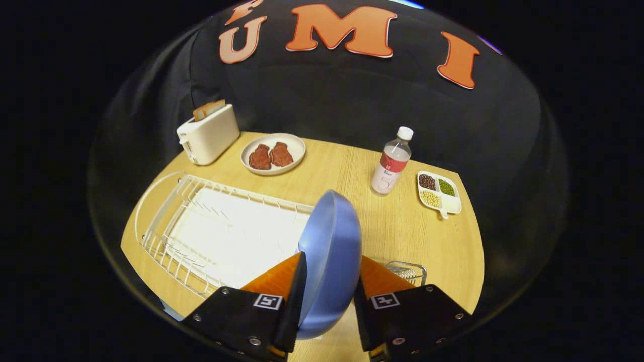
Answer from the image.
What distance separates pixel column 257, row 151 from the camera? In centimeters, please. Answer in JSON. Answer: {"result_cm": 46.7}
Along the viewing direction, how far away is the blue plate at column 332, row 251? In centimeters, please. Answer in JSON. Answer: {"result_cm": 8.9}
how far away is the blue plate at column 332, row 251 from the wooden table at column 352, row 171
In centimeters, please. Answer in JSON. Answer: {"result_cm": 37.5}
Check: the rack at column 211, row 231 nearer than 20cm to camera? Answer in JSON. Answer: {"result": false}
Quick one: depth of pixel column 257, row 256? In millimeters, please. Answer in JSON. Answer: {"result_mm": 263}
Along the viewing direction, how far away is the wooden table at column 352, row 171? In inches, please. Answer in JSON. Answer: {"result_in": 17.6}
